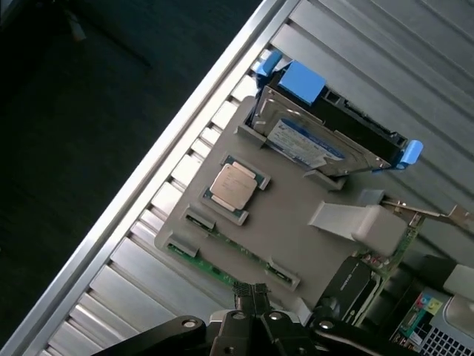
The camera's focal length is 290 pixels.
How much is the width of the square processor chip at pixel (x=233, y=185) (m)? 0.044
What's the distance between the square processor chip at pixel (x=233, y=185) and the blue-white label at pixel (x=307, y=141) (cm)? 10.9
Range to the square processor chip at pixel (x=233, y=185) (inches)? 12.7
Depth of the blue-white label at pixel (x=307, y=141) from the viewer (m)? 0.242
